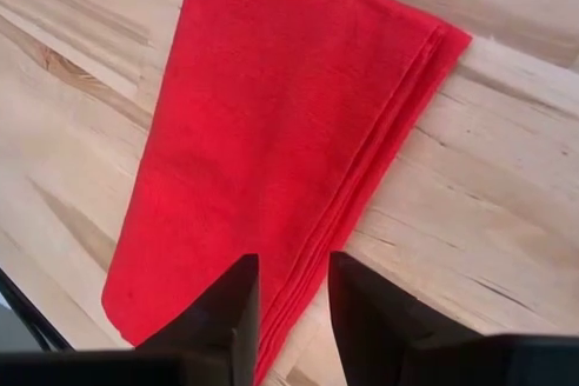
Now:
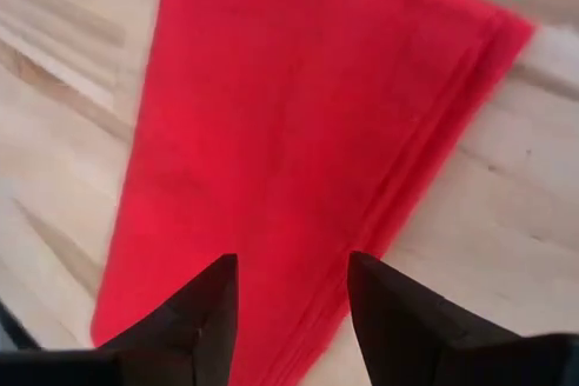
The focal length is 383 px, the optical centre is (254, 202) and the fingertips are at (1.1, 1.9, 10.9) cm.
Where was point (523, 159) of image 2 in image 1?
[465, 137]
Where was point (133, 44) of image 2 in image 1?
[156, 42]
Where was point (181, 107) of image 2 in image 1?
[198, 97]
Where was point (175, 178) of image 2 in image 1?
[187, 160]
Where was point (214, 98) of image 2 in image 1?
[227, 89]
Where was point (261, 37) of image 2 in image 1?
[268, 39]
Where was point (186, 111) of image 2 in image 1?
[202, 100]
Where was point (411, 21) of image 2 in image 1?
[380, 30]
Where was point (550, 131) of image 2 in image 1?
[483, 114]
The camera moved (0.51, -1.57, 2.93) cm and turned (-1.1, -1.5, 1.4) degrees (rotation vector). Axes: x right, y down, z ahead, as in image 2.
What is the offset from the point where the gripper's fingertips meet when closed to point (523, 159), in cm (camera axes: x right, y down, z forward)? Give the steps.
Same point in image 1: (465, 137)
Lens distortion: small
Without the rotation = (465, 137) rotated by (1.1, 1.5, -1.4) degrees = (477, 123)
Parallax in x = 477 - 523 = -46 px
Pixels from centre = 477 - 254 = 223 px
Depth = (focal length × move right - pixels from centre × move ahead) / parallax = (383 × 0.51 - 223 × 2.93) / (-46) = (195.33 - 653.39) / (-46) = -458.06 / (-46) = 10.0 cm
Right of the camera = (x - centre x) × depth / focal length = (523 - 254) × 10.0 / 383 = 7.0 cm
Down from the camera = (y - centre y) × depth / focal length = (159 - 202) × 10.0 / 383 = -1.1 cm
Offset = (right, down, depth) - fingertips = (7.0, -1.1, 10.0) - (1.1, 1.9, 10.9) = (5.9, -3.0, -0.9) cm
Is that point where the fingertips would close? no
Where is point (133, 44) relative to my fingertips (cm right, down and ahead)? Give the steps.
Same point in image 1: (156, 42)
Lens distortion: small
Without the rotation = (156, 42) rotated by (1.1, 1.5, -1.4) degrees = (162, 37)
Parallax in x = 162 - 133 = 29 px
Pixels from centre = 162 - 254 = -92 px
Depth = (focal length × move right - pixels from centre × move ahead) / parallax = (383 × 0.51 - (-92) × 2.93) / 29 = (195.33 - (-269.56)) / 29 = 464.89 / 29 = 16.0 cm
Right of the camera = (x - centre x) × depth / focal length = (133 - 254) × 16.0 / 383 = -5.1 cm
Down from the camera = (y - centre y) × depth / focal length = (44 - 202) × 16.0 / 383 = -6.6 cm
Offset = (right, down, depth) - fingertips = (-5.1, -6.6, 16.0) - (1.1, 1.9, 10.9) = (-6.2, -8.5, 5.1) cm
Is that point where the fingertips would close? no
